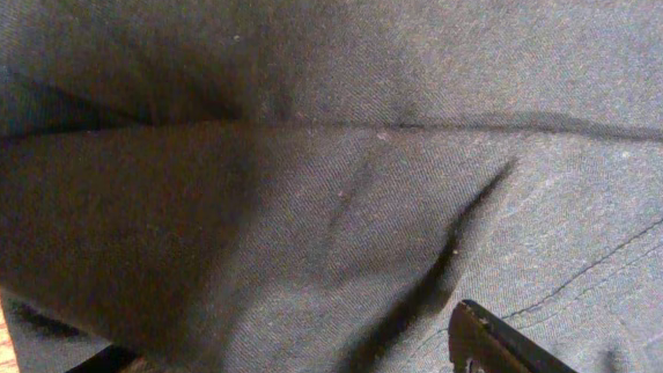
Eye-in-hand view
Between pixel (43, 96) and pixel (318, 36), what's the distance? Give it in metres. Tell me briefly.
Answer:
Straight-line distance, pixel (43, 96) to pixel (318, 36): 0.063 metres.
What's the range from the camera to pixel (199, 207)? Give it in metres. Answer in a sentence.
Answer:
The camera sees pixel (199, 207) at a depth of 0.088 metres.
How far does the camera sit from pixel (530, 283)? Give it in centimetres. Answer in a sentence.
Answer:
Along the camera's viewing axis, pixel (530, 283) is 11.4 centimetres out.
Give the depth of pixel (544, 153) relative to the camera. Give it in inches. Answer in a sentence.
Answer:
In this image, the depth of pixel (544, 153) is roughly 4.0 inches.
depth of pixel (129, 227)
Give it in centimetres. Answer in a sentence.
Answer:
The distance from the camera to pixel (129, 227) is 8.7 centimetres.
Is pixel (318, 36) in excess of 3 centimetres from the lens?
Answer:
Yes.
